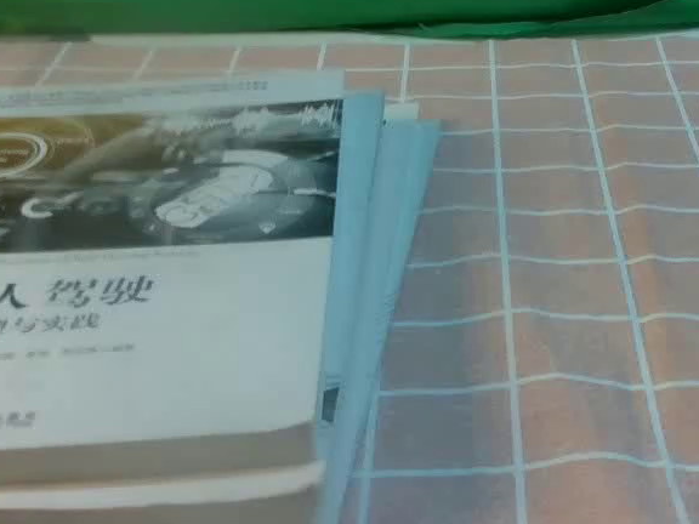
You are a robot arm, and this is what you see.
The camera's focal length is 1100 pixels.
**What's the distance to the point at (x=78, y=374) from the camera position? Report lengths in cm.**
Its depth is about 32.4 centimetres.

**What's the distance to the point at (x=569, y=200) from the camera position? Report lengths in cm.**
Its depth is about 45.1 centimetres.

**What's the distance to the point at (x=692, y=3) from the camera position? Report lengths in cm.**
Its depth is about 58.5 centimetres.

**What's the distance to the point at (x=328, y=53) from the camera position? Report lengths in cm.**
Its depth is about 60.9 centimetres.

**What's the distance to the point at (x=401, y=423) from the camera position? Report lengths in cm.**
Its depth is about 34.7 centimetres.

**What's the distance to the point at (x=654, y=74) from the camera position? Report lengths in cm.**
Its depth is about 54.5 centimetres.

